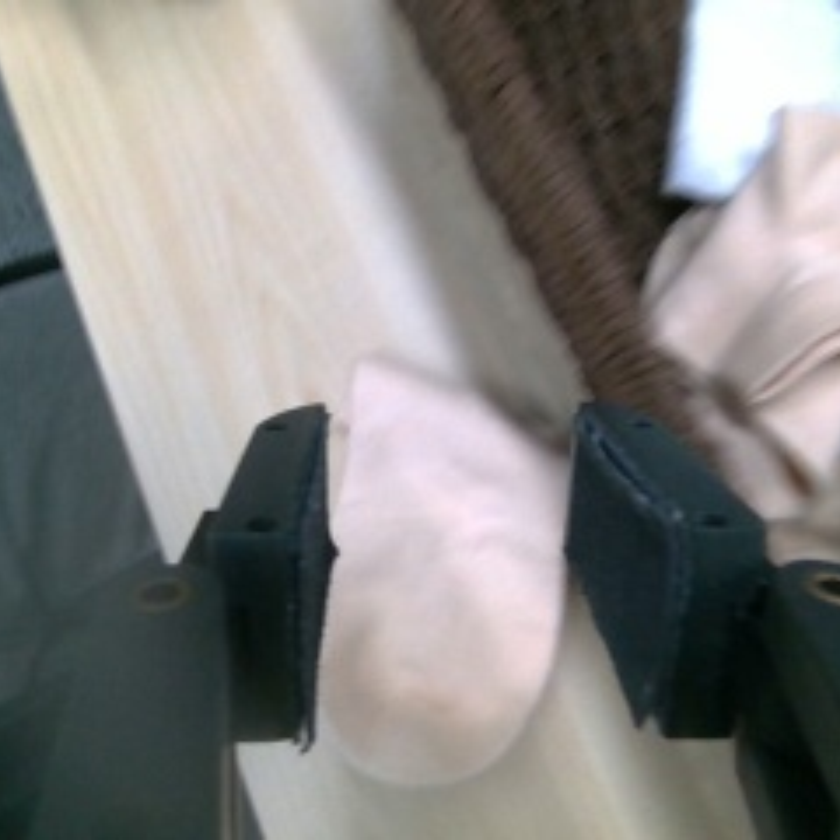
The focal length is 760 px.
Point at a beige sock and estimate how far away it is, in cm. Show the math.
Position in the image: (453, 491)
Edge pixels: (429, 781), (462, 394)
Apparent size = sqrt((462 - 429)^2 + (781 - 394)^2) = 388 px
Actual size ≈ 12.7 cm
Depth = focal length * actual size / apparent size = 760 * 12.7 / 388 = 24.9 cm
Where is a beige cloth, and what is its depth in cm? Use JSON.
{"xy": [799, 278], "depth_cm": 21.0}
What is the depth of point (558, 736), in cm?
24.0
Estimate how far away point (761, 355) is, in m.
0.209
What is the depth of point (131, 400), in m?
0.286
